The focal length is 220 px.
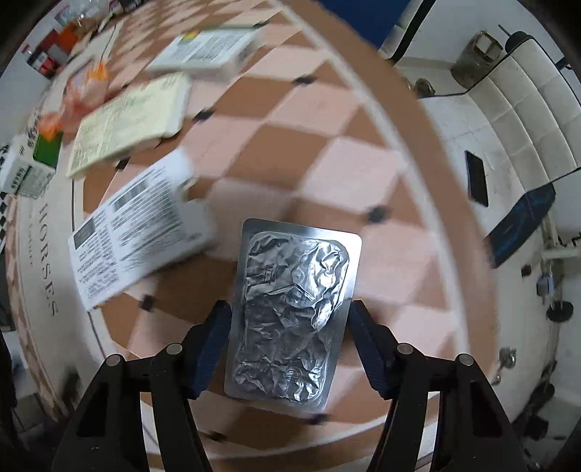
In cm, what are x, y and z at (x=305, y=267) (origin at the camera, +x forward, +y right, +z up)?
(11.5, 0.9, -1.1)

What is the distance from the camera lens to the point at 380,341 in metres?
0.077

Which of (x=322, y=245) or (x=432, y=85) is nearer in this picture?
(x=322, y=245)

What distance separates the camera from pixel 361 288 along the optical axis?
132 mm

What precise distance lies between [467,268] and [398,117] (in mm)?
127

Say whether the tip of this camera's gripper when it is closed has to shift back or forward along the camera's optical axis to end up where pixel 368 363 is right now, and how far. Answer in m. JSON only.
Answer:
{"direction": "back", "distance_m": 0.050}

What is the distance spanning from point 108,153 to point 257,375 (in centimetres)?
20.9

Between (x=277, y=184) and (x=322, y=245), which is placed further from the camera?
(x=277, y=184)

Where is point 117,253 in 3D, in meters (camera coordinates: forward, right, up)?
(0.138, -0.132, -0.005)

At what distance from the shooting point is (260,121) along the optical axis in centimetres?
14.4

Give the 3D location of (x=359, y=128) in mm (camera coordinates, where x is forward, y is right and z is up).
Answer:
(139, 51, 85)

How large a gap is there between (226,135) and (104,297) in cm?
16.5

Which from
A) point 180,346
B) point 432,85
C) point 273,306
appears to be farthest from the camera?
point 432,85

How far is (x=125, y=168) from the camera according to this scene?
14.7 centimetres

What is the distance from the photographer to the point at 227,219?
14.0cm

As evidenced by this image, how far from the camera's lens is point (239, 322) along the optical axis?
116mm

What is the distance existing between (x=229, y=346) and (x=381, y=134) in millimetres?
173

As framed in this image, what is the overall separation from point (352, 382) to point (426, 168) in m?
0.160

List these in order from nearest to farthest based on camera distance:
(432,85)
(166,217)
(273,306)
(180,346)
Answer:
(180,346) < (273,306) < (166,217) < (432,85)

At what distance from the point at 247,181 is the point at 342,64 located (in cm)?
13.8

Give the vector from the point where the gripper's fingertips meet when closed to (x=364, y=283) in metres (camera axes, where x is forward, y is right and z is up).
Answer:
(0.003, 0.047, 0.014)

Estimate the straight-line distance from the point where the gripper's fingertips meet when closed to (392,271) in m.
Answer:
0.069

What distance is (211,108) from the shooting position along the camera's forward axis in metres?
0.147

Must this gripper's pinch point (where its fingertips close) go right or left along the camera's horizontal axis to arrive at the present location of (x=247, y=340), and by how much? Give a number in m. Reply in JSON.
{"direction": "left", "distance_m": 0.023}

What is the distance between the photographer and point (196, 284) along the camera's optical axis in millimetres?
138

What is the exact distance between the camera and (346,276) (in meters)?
0.114
